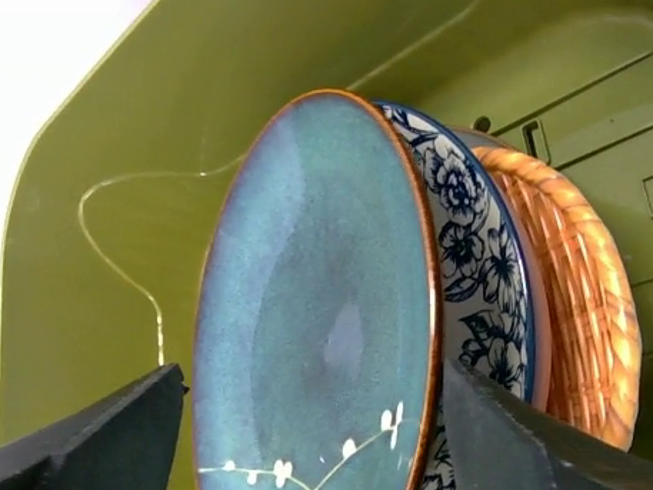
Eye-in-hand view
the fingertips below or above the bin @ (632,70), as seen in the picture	below
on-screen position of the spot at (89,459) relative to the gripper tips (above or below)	below
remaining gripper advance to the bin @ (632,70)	15.8 cm
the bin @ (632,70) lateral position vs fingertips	14.0 cm right
